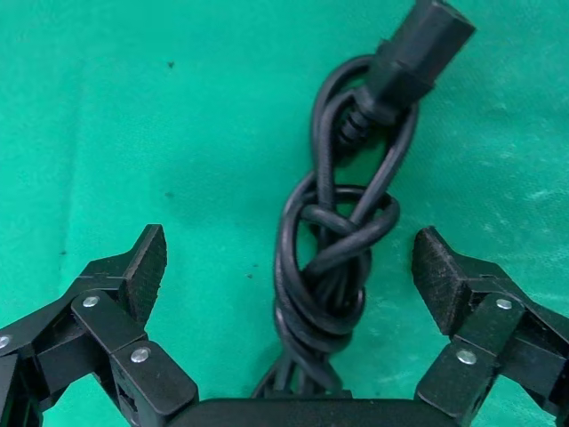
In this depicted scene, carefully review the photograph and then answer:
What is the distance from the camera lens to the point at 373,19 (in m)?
0.16

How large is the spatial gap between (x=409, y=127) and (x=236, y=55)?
0.273 feet

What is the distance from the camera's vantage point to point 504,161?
6.59 inches

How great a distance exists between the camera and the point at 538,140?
16.4 centimetres

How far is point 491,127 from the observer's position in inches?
6.54

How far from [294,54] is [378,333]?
0.13 metres

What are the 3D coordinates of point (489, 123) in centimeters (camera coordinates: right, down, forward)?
(8.6, -3.8, 16.6)

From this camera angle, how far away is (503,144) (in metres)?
0.17

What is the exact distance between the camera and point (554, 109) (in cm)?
16.2

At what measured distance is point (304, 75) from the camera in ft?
0.56

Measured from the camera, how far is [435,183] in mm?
173

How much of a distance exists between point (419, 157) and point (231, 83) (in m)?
0.09

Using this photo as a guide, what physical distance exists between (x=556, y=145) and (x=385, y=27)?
0.281 feet

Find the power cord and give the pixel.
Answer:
(329,268)

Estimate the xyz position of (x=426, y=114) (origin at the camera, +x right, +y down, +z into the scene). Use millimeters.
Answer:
(60, -42, 169)
